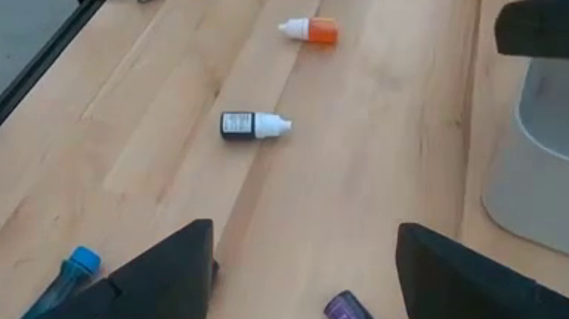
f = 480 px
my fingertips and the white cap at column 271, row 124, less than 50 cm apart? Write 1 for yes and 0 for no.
1
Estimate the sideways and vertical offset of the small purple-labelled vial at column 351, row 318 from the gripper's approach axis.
Move the gripper 1.2 in to the right and 4.2 in down.
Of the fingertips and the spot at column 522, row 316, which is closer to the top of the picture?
The fingertips are nearer the top of the picture than the spot at column 522, row 316.
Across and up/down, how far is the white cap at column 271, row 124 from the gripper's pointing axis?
The sideways and vertical offset from the gripper's axis to the white cap at column 271, row 124 is 0.4 in to the left and 1.6 in down.
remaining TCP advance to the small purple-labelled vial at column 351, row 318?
4.1 in forward.
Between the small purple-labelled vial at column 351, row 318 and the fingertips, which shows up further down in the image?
In the image, the small purple-labelled vial at column 351, row 318 appears further down.
